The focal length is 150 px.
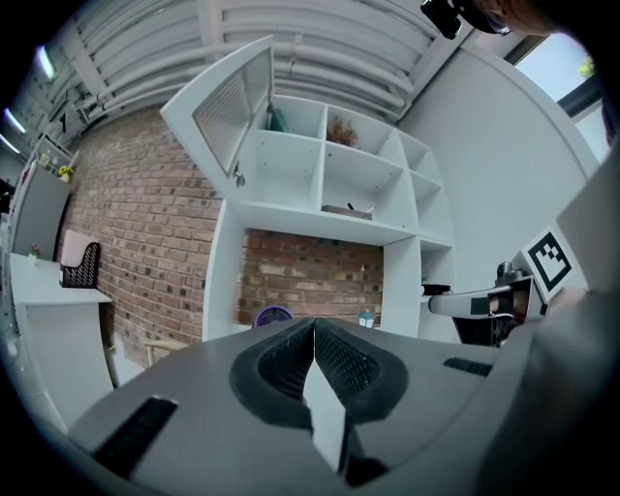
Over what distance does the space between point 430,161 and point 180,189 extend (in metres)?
1.493

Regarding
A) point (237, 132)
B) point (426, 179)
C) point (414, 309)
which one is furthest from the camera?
point (426, 179)

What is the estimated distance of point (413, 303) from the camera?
1.558ft

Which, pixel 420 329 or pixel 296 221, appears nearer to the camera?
pixel 296 221

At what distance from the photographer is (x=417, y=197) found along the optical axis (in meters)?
0.749

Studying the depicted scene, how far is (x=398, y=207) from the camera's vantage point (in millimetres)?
609

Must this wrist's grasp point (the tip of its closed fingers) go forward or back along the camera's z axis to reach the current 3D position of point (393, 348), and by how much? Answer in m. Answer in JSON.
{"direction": "back", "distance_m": 0.055}

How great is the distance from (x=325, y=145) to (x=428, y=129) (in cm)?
113.4

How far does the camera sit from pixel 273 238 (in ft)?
2.290

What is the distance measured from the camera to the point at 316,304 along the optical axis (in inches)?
26.93

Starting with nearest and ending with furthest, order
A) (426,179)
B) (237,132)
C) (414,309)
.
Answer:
1. (237,132)
2. (414,309)
3. (426,179)

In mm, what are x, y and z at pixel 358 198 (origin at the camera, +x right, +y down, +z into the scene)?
(259, -263, 769)

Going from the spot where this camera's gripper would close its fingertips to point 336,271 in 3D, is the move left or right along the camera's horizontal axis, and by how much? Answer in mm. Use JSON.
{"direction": "right", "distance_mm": 118}

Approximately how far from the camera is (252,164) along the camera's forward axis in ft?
1.737

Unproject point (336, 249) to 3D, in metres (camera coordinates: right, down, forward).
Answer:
(0.128, 0.020, 0.755)

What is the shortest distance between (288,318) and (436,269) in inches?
29.76

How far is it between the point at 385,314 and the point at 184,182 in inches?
50.67

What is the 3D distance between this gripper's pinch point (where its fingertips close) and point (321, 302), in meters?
0.625

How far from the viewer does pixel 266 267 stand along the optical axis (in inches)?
26.28

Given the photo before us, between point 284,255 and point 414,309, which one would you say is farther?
point 284,255

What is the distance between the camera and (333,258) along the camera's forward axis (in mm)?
744

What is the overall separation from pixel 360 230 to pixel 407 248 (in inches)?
8.95

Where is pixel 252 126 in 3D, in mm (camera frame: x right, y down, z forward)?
(-215, -431, 422)

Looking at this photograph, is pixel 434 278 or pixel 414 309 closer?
pixel 414 309

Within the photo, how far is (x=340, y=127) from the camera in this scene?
57.9 cm

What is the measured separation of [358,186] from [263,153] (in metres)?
0.514

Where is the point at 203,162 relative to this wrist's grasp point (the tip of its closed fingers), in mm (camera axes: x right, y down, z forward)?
(-230, -225, 127)
